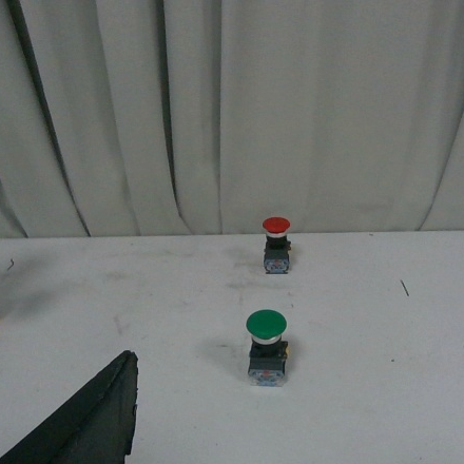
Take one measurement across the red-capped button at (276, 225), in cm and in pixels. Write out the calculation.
True span ≈ 3.6 cm
Opposite edges: (263, 225), (289, 225)
Span in pixels = 289 − 263 = 26 px
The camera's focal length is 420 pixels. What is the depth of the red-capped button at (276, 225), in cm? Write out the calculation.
Depth = focal length × true span / span in pixels = 420 × 3.6 / 26 = 58.2 cm
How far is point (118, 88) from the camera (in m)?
0.556
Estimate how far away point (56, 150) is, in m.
0.630
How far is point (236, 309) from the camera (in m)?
0.542
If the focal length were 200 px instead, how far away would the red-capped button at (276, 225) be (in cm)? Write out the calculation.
Depth = focal length × true span / span in pixels = 200 × 3.6 / 26 = 27.7 cm
